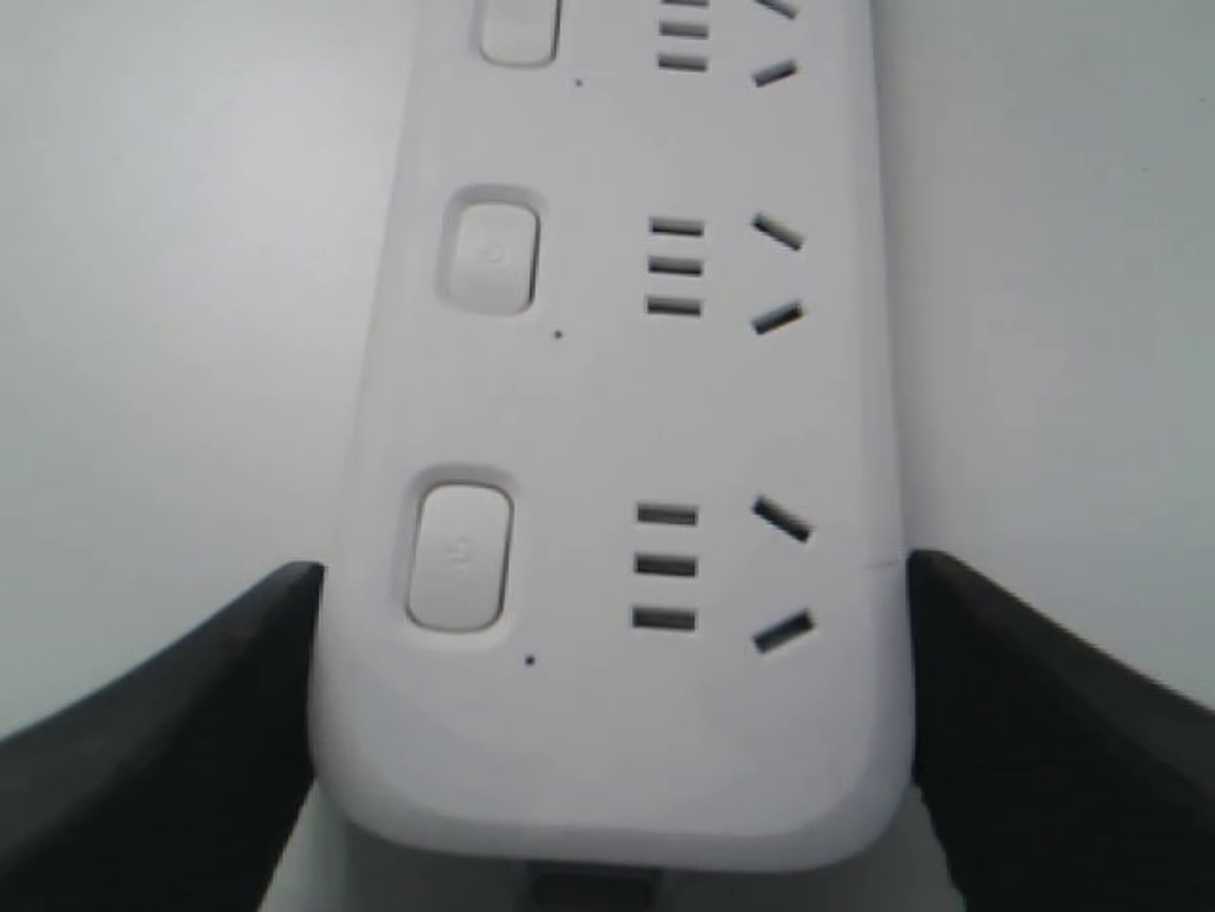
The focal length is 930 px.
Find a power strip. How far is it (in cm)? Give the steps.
Location: (614, 622)
Opposite edges: (357, 435), (891, 435)
Apparent size = 891 - 357 = 534 px
Actual size ≈ 6.6 cm
Distance from the camera = focal length * actual size / apparent size = 930 * 6.6 / 534 = 11.5 cm
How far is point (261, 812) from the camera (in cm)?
10.0
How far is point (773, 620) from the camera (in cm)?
10.6
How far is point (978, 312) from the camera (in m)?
0.168
